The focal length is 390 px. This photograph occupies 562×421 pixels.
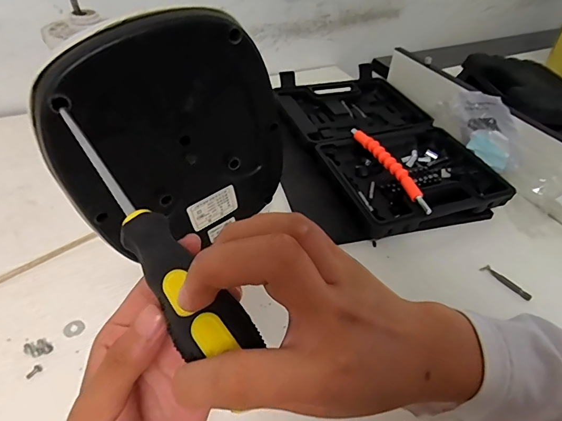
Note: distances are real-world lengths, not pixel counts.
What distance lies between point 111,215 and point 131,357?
0.185m

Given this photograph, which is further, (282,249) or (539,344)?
(539,344)

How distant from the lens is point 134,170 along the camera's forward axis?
1.061 ft

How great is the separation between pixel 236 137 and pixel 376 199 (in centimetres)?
18.6

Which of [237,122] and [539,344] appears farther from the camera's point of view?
[237,122]

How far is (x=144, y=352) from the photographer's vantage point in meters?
0.175

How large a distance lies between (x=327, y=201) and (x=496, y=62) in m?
0.456

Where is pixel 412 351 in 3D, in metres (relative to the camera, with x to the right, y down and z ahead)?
(0.063, 0.068, 0.185)

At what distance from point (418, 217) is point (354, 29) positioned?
0.518 metres

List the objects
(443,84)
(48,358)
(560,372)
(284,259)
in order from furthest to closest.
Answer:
(443,84), (48,358), (560,372), (284,259)

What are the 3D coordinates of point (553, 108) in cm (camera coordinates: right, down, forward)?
(40.9, -15.3, 56.0)

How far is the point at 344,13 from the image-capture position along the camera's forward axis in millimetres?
755

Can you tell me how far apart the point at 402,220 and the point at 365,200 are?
0.054 meters

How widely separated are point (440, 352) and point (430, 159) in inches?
15.51

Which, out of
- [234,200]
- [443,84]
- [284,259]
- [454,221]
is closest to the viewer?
[284,259]

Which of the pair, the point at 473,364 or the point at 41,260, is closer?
the point at 473,364

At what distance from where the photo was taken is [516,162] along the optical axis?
19.24 inches

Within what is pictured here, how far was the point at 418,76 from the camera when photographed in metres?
0.620

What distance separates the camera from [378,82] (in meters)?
0.687

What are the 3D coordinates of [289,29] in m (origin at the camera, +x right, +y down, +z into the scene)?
(0.017, -0.333, 0.724)

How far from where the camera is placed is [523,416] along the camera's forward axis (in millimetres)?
229

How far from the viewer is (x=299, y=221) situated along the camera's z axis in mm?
150

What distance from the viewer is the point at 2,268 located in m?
0.409
